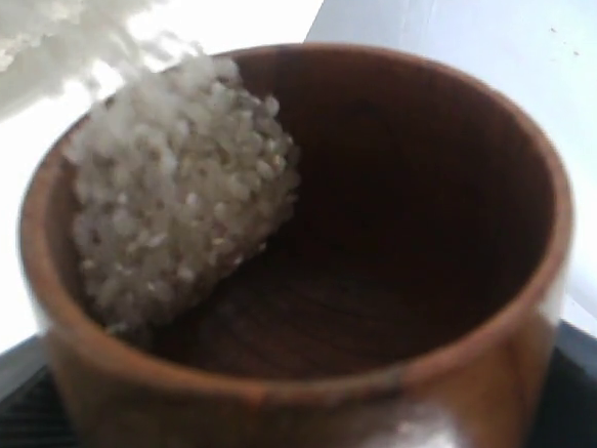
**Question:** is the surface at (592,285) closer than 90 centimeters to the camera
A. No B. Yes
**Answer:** B. Yes

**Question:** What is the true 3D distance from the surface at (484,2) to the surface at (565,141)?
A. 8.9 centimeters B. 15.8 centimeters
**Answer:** B. 15.8 centimeters

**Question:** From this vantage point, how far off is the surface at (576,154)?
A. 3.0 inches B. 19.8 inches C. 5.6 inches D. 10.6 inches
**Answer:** B. 19.8 inches

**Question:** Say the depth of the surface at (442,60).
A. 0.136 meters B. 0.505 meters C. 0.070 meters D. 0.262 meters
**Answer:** B. 0.505 meters

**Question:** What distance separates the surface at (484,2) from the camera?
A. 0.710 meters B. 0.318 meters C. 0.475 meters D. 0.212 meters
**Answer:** C. 0.475 meters

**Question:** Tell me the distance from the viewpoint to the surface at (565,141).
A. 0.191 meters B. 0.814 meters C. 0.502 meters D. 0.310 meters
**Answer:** C. 0.502 meters

